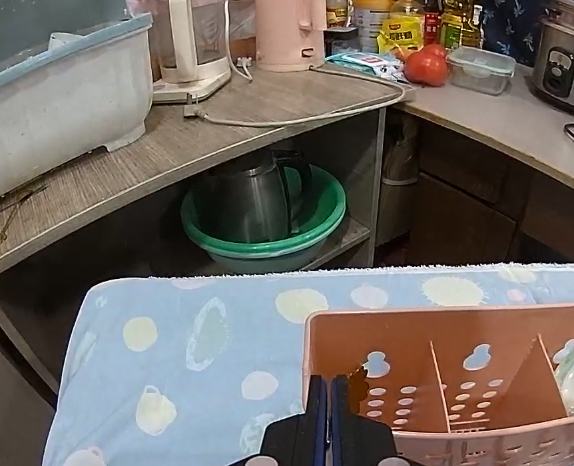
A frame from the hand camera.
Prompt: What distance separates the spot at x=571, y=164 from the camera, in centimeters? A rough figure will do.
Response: About 54 cm

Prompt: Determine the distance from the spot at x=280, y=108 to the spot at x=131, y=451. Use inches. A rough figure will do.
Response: About 21 in

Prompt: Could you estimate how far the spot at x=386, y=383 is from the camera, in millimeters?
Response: About 214 mm

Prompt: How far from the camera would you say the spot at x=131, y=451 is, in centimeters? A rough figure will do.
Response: About 27 cm

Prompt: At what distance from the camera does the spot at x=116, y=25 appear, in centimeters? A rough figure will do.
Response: About 45 cm

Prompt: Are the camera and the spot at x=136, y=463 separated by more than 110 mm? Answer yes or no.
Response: Yes

